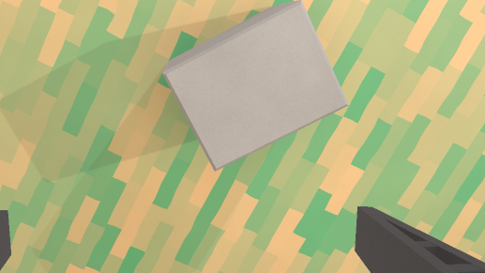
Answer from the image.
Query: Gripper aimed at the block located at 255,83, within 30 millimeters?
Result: no
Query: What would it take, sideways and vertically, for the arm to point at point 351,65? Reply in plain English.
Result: You'd go 97 millimeters right and 39 millimeters up.
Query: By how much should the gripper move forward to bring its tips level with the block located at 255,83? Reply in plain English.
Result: 75 millimeters.
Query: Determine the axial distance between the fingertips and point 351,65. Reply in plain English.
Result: 138 millimeters more.
